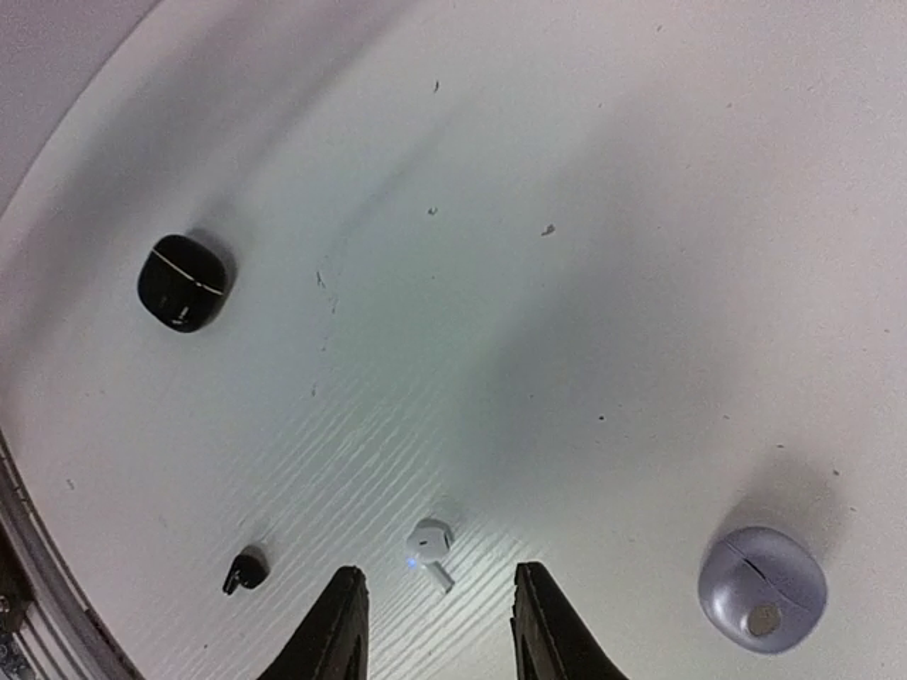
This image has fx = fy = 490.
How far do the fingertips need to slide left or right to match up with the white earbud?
Left: 0.4 centimetres.
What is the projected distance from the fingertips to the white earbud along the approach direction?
8.0 centimetres.
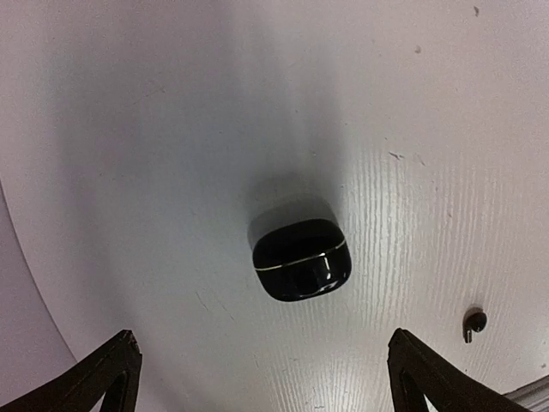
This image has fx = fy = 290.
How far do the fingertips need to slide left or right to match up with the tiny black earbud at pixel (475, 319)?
Right: 15.8 centimetres.
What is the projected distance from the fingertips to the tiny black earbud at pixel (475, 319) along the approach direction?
5.3 centimetres.
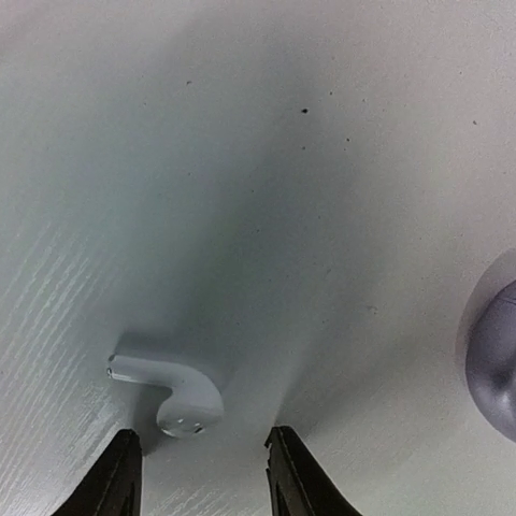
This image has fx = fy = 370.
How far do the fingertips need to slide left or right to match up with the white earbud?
Left: 0.3 centimetres.
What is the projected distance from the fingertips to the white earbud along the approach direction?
0.6 centimetres.
